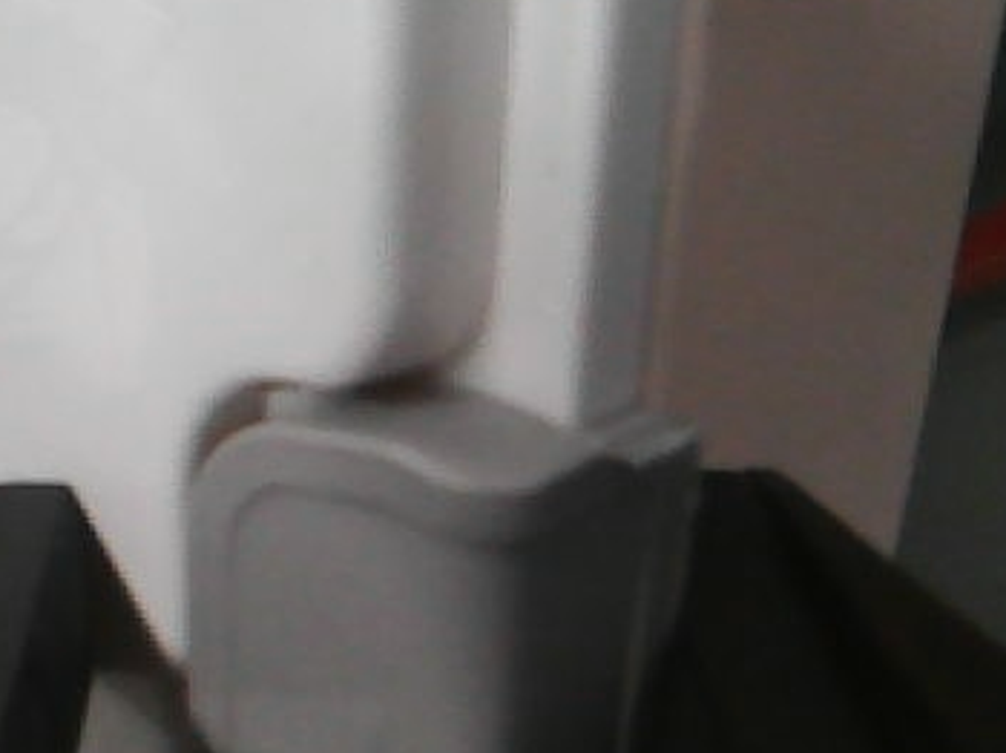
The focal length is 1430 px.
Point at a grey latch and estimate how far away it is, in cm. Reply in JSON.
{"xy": [435, 579], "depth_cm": 8.3}
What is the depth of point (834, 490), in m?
0.121
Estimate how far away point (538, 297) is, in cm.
8.6
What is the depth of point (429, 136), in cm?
8.3
